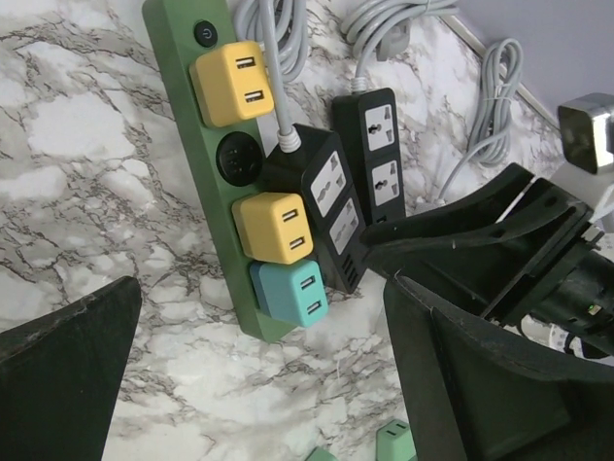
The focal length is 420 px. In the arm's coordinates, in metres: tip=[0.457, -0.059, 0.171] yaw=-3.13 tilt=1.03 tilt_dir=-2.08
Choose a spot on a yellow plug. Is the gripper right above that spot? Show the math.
Yellow plug: pixel (227, 72)
Spot straight below the gripper: (115, 256)
Offset right in the picture ≈ 0.033 m
Offset up in the picture ≈ 0.102 m
Picture right, in the arm's axes = (cos(yaw), sin(yaw)) = (cos(-3.13), sin(-3.13)) = (-1.000, -0.012)
Picture up, in the arm's axes = (-sin(yaw), cos(yaw)) = (0.012, -1.000)
Move = offset right × picture right + offset up × picture up = 0.033 × (-1.000, -0.012) + 0.102 × (0.012, -1.000) = (-0.032, -0.102) m
Goal = tip + move = (0.457, -0.059) + (-0.032, -0.102) = (0.425, -0.161) m
Length of the move = √((-0.032)² + (-0.102)²) = 0.107 m
Lined up (within 0.02 m)? 0.107 ≥ 0.02, so no
